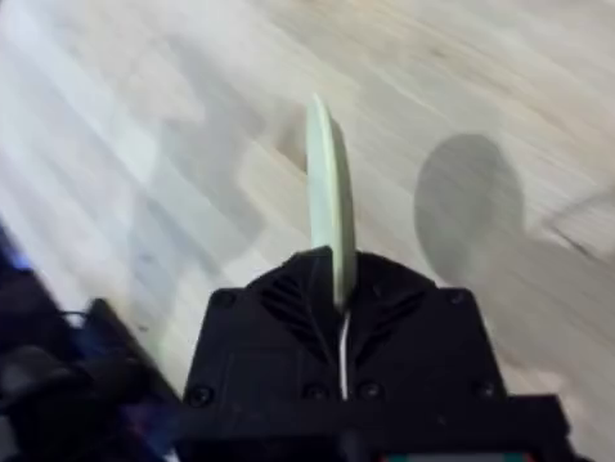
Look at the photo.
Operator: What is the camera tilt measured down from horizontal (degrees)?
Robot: About 57 deg
